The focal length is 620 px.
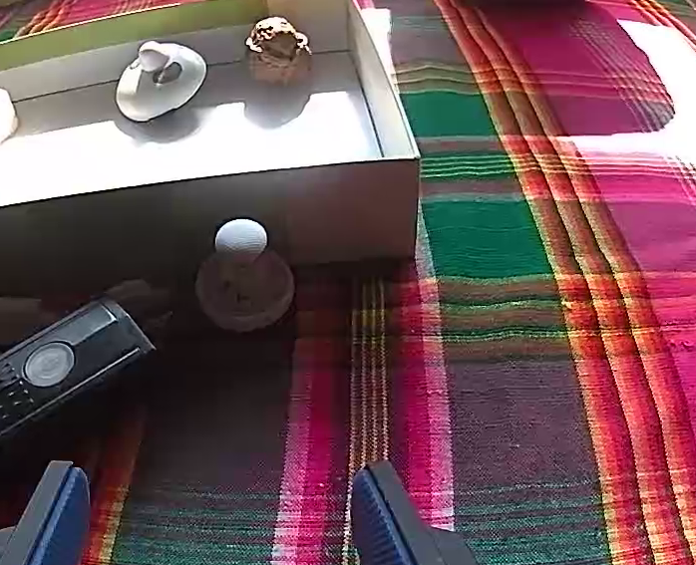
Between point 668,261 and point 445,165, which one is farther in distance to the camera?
point 445,165

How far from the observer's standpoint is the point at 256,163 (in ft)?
0.717

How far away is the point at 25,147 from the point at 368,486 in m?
0.217

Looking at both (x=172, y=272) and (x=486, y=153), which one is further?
(x=486, y=153)

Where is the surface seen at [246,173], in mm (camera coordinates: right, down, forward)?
(-26, -28, 156)

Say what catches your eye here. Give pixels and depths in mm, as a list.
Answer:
- small white-topped knob (244, 274): 156 mm

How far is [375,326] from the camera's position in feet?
0.544

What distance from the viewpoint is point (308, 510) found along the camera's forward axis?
5.12 inches

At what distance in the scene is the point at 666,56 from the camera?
0.977 feet

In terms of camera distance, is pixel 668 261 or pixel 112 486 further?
pixel 668 261

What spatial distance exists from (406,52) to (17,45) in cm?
19.1

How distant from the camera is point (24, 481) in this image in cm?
13.2

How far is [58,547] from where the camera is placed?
8.5 centimetres

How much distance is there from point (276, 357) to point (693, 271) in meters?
0.138

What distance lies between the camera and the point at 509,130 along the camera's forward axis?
23.7 cm

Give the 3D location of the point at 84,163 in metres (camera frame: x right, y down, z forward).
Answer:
(-0.103, -0.049, 0.226)

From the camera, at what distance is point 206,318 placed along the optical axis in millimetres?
170

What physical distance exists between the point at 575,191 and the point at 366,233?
0.085 m
